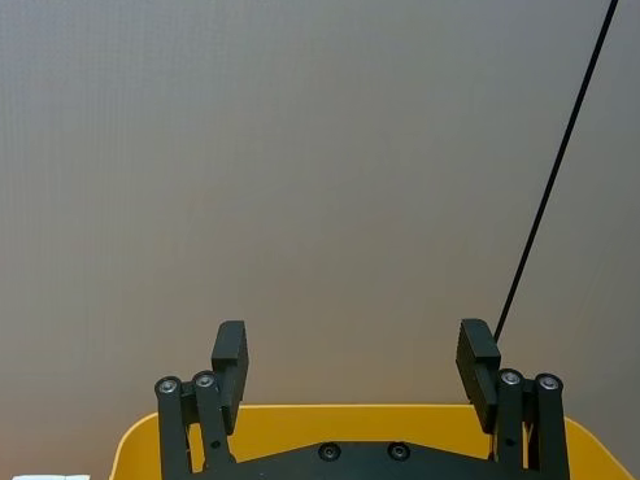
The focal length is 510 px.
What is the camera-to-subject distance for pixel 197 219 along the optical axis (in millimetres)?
255

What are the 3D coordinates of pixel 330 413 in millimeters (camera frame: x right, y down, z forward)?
(6, 108, 317)

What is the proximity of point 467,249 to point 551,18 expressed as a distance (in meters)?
0.126

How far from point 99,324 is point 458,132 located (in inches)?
8.38

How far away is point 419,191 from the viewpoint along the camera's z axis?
0.272 metres

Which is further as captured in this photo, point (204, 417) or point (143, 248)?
point (143, 248)

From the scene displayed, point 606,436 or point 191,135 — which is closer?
point 191,135

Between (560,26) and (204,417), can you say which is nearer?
(204,417)

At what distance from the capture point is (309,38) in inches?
8.98

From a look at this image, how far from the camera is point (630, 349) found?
0.352 metres

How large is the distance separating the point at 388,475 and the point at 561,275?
0.242 metres

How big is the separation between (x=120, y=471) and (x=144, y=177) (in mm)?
148

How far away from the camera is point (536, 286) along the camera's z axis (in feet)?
1.031

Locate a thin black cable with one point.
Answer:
[565, 144]

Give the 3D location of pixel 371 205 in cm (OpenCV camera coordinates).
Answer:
(2.7, -1.8, 27.0)

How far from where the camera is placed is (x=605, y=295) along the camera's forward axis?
1.073ft

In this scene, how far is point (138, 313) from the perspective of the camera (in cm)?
27.1

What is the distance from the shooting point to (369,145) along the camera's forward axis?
25.5 centimetres
